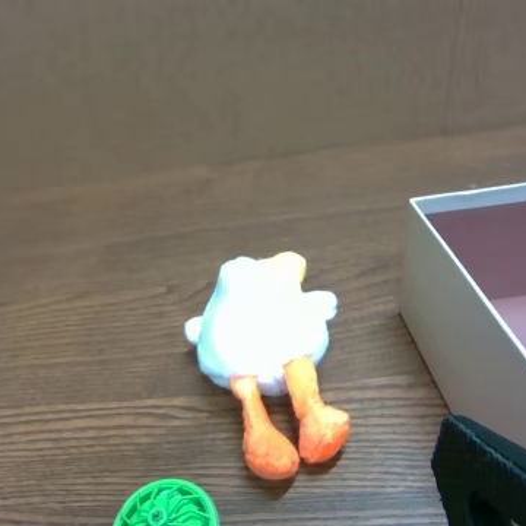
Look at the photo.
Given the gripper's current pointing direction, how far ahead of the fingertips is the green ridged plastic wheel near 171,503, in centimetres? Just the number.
8.1
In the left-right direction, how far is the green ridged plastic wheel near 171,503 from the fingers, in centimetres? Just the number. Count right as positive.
-1.7
